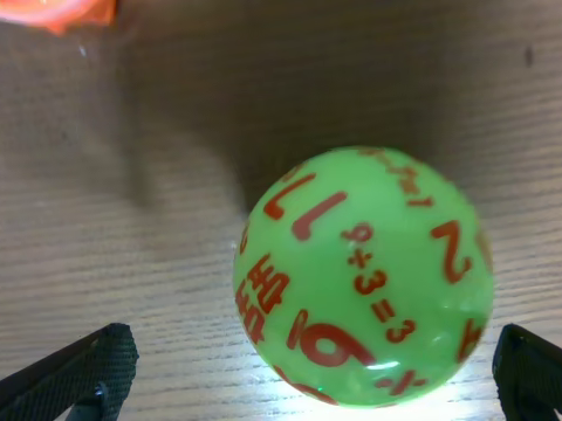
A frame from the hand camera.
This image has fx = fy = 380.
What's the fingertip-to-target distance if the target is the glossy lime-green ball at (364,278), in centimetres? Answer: 3.3 centimetres
